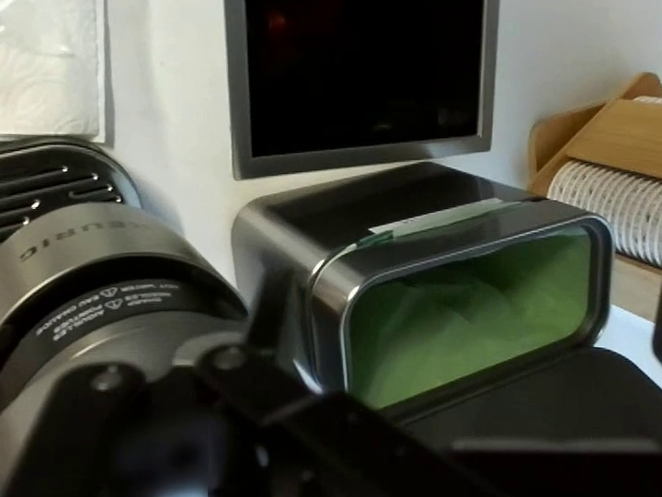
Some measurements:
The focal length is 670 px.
From the lens, point (230, 261) is about 62 cm away.
From the lens, point (7, 43) is about 49 cm away.
From the lens, point (482, 67) is about 70 cm away.
